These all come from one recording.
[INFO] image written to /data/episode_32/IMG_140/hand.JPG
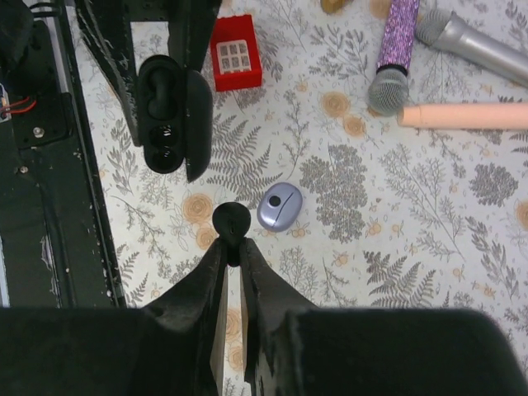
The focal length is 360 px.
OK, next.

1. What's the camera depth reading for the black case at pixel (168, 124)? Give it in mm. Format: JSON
{"value_mm": 193}
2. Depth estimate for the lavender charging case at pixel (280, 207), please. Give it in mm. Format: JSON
{"value_mm": 432}
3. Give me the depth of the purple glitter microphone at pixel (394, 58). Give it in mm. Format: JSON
{"value_mm": 482}
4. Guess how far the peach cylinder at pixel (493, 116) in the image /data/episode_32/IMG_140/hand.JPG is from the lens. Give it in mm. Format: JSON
{"value_mm": 481}
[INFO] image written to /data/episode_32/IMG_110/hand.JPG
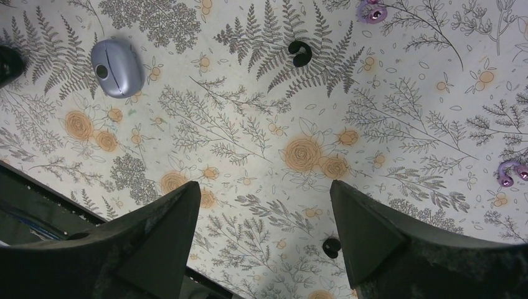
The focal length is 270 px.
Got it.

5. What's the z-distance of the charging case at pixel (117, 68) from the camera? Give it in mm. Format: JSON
{"value_mm": 289}
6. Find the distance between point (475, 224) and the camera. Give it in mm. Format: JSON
{"value_mm": 316}
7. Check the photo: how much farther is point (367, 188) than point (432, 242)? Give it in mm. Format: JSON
{"value_mm": 258}
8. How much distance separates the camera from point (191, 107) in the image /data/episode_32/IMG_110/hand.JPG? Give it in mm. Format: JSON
{"value_mm": 319}
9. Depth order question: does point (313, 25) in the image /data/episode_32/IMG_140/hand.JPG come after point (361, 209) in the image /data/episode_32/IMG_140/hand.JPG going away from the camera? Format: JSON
{"value": true}
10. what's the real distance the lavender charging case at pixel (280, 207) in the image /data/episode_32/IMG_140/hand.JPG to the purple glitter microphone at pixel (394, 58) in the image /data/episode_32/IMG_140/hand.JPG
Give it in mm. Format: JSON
{"value_mm": 252}
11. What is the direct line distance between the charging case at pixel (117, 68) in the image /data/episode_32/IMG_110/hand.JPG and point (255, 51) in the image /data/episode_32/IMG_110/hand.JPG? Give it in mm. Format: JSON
{"value_mm": 151}
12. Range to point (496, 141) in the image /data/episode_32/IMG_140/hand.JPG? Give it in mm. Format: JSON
{"value_mm": 505}
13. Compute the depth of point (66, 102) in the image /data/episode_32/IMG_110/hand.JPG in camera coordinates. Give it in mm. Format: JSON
{"value_mm": 339}
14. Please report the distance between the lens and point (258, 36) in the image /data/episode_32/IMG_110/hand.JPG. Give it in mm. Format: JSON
{"value_mm": 286}
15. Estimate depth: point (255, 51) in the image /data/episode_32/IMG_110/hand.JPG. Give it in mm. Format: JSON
{"value_mm": 291}
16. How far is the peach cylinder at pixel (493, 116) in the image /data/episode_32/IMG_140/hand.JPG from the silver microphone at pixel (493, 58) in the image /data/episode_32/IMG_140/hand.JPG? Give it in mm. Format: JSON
{"value_mm": 93}
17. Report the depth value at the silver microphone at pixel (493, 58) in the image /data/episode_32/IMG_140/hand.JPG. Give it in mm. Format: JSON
{"value_mm": 510}
